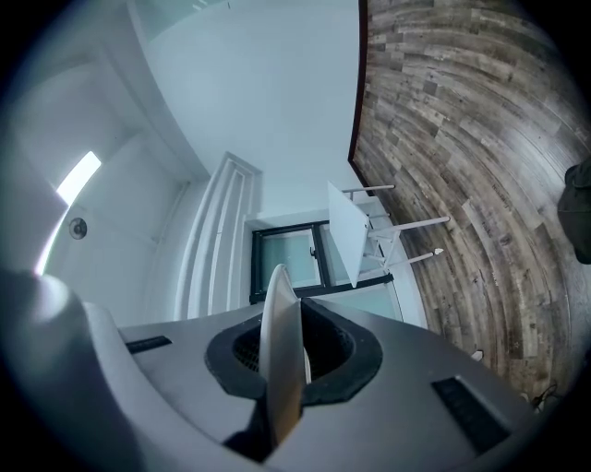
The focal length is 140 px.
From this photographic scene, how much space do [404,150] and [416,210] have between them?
22.57 inches

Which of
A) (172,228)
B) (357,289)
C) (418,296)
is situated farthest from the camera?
(172,228)

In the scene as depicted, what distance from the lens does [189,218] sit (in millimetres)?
1765

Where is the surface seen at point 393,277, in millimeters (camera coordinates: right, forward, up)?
(1122, 1382, -529)

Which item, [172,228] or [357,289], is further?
[172,228]

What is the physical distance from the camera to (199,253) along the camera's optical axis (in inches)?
46.66

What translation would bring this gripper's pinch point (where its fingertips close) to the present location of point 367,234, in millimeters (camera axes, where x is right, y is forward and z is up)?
(396, 608, 41)

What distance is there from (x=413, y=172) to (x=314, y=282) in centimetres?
153.3

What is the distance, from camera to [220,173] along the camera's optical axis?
5.228 ft

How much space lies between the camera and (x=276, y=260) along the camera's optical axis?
1784 millimetres

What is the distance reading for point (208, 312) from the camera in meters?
1.041

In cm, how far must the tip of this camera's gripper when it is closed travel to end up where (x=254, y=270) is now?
170.6

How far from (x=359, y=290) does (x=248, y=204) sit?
1.830 meters

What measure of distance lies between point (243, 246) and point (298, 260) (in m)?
0.705

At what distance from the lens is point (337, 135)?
1731 mm

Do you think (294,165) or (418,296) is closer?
(418,296)

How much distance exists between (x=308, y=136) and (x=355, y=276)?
1867mm

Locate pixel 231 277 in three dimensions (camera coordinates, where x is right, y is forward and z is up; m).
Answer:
(-0.711, 1.398, -0.487)

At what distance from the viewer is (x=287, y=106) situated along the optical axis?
1.354 m

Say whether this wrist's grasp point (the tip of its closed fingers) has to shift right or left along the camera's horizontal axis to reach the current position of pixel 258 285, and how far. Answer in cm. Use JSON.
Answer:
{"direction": "left", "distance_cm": 45.6}

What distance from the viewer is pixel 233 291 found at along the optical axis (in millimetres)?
1321

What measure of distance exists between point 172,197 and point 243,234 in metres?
1.710

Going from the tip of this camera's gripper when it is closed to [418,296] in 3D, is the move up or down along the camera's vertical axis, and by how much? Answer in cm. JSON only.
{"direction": "down", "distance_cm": 57.2}

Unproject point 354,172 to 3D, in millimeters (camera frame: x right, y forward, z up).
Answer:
(883, 1967, 919)

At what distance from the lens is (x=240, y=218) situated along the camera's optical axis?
1782mm

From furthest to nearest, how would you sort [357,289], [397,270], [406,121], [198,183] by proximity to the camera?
1. [198,183]
2. [357,289]
3. [397,270]
4. [406,121]
